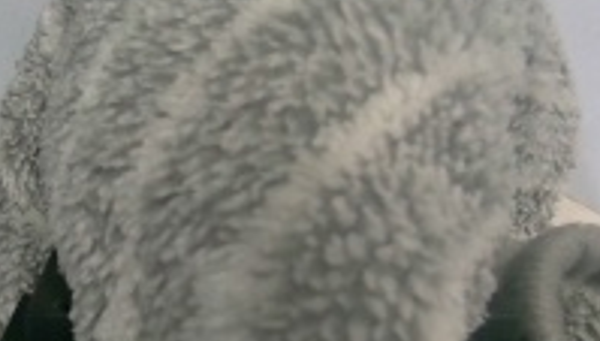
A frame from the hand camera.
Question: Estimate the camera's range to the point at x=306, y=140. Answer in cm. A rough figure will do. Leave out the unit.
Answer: 7

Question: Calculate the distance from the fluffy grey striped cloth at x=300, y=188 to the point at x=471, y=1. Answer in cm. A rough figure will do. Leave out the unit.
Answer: 4

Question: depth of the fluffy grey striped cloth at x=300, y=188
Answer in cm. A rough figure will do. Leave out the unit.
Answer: 7

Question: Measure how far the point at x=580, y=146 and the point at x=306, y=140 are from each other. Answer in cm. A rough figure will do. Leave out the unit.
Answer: 11

